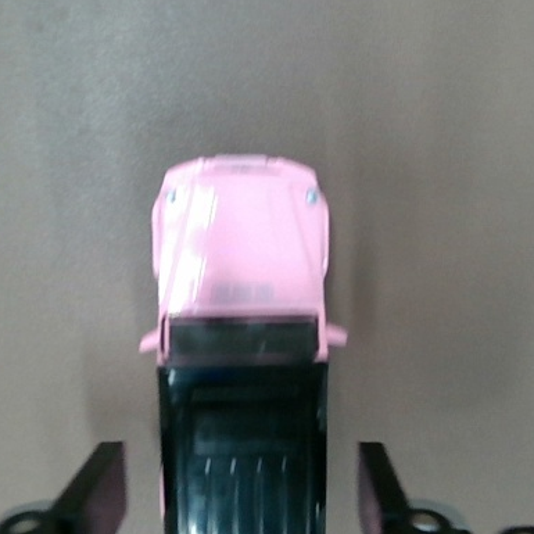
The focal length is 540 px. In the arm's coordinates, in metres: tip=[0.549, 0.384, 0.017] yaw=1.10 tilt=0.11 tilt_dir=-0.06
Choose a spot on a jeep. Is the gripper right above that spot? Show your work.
Jeep: pixel (243, 261)
Spot straight below the gripper: (241, 463)
Error right in the picture ~ 0.003 m
Error up in the picture ~ 0.064 m
Picture right, in the arm's axes = (cos(yaw), sin(yaw)) = (cos(1.10), sin(1.10)) = (0.454, 0.891)
Picture up, in the arm's axes = (-sin(yaw), cos(yaw)) = (-0.891, 0.454)
Move = error right * picture right + error up * picture up = 0.003 * (0.454, 0.891) + 0.064 * (-0.891, 0.454) = (-0.056, 0.032) m
New position = tip + move = (0.549, 0.384) + (-0.056, 0.032) = (0.493, 0.416) m
Distance to move = sqrt((-0.056)**2 + 0.032**2) = 0.064 m
Lined up (within 0.02 m)? 0.064 >= 0.02, so no
